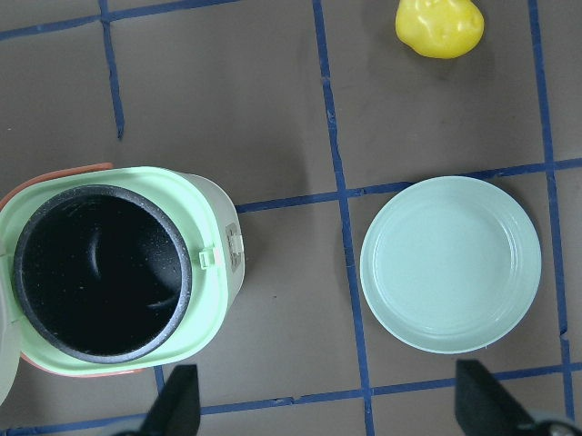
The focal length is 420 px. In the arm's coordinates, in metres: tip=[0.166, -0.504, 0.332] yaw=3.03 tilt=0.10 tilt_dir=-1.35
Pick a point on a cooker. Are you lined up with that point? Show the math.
Cooker: at (110, 272)
Spot straight below the gripper: (314, 262)
Offset right in the image ≈ -0.212 m
Offset up in the image ≈ 0.001 m
Image right, in the arm's axes = (cos(yaw), sin(yaw)) = (cos(3.03), sin(3.03)) = (-0.994, 0.111)
Image up, in the arm's axes = (-sin(yaw), cos(yaw)) = (-0.111, -0.994)
Move = offset right × image right + offset up × image up = -0.212 × (-0.994, 0.111) + 0.001 × (-0.111, -0.994) = (0.211, -0.025) m
Target = tip + move = (0.166, -0.504) + (0.211, -0.025) = (0.377, -0.529) m
Length of the move = √(0.211² + (-0.025)²) = 0.212 m
Lined up (within 0.02 m)? 0.212 ≥ 0.02, so no
